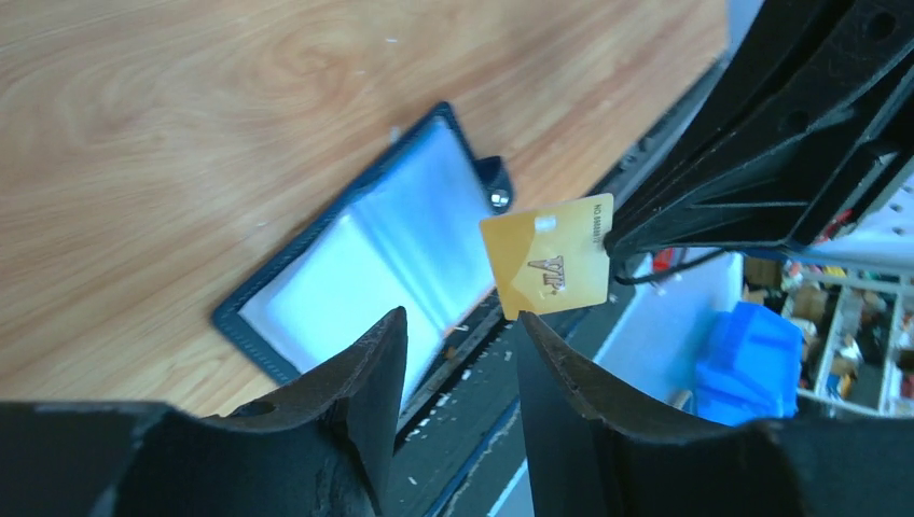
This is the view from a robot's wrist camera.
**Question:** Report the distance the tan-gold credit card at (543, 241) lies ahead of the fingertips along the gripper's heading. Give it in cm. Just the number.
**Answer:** 5.2

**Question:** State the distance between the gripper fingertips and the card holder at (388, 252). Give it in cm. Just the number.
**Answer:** 8.6

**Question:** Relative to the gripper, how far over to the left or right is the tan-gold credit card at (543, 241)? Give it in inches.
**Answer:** right by 1.4

